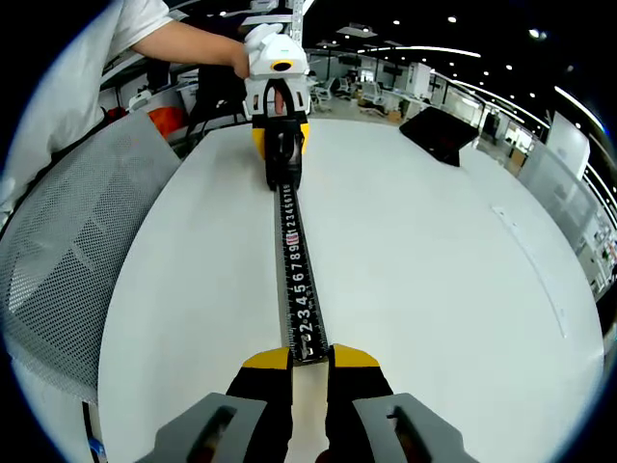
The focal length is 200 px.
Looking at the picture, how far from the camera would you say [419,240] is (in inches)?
7.64

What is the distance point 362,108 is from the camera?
11.937 feet

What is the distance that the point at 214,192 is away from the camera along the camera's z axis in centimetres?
24.4

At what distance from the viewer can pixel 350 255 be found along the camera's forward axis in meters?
0.179

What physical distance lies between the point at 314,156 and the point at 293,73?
0.478 feet

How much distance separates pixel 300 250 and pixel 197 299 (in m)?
0.096

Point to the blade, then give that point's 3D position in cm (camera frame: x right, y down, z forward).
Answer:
(298, 280), at (-1.0, 2.7, 15.0)

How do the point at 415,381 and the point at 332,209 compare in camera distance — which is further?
the point at 332,209

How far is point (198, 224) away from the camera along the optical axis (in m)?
0.199

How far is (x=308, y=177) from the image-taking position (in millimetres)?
273

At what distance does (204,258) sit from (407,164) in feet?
1.128

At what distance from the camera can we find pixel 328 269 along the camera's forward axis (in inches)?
6.63

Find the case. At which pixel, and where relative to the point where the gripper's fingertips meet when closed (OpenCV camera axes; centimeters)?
(281,153), offset (-3.9, -16.7, 9.3)

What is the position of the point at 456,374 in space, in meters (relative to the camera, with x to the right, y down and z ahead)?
(0.113, 0.102, 0.104)

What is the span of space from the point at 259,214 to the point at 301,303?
0.385ft

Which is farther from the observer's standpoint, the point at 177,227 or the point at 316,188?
the point at 316,188

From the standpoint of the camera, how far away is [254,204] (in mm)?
226

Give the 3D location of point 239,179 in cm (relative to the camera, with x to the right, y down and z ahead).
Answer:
(-10.4, -9.2, 26.9)
